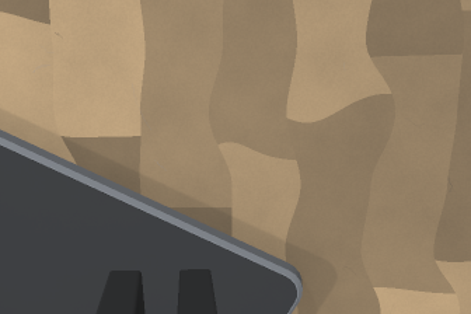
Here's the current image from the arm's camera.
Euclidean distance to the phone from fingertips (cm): 17.5
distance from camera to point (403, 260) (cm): 31.3
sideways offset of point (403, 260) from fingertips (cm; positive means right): 7.9
